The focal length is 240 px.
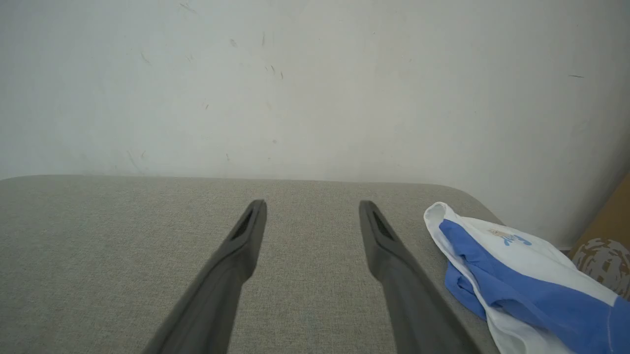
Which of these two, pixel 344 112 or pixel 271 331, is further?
pixel 344 112

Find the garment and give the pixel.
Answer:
(521, 275)

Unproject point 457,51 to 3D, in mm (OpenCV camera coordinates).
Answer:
(293, -251, 481)

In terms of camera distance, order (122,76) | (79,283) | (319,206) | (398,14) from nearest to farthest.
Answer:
(79,283) < (319,206) < (398,14) < (122,76)

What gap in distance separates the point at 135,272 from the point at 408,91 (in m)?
0.562

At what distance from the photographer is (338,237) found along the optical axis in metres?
0.330

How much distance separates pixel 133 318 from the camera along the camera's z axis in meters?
0.221

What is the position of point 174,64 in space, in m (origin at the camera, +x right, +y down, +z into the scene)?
(-0.297, -0.237, 0.508)

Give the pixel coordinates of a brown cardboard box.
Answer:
[605,246]

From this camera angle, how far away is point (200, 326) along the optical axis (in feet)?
0.186

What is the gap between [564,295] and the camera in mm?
213

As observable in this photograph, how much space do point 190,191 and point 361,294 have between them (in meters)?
0.335

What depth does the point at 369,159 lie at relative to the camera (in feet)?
1.986

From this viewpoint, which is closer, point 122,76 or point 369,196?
point 369,196

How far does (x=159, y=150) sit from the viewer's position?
60.9 centimetres

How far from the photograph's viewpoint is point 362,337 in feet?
0.712

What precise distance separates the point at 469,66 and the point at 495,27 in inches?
3.19

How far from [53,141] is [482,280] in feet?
3.111

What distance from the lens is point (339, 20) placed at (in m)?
0.461
